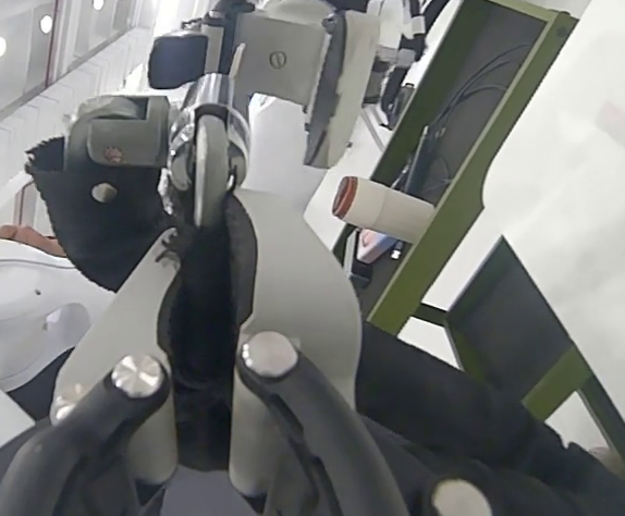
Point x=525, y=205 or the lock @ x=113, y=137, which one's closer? It looks like the lock @ x=113, y=137 is nearer.
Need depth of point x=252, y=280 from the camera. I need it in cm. Point x=252, y=280 sits about 10.0 centimetres away.
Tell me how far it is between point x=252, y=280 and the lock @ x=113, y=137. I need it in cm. Roughly 4.3 centimetres.
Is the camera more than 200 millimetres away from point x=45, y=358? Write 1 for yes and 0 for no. 1
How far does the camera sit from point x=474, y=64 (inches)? Roughly 35.5 inches from the viewpoint.
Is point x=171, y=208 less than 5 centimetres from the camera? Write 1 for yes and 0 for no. 0
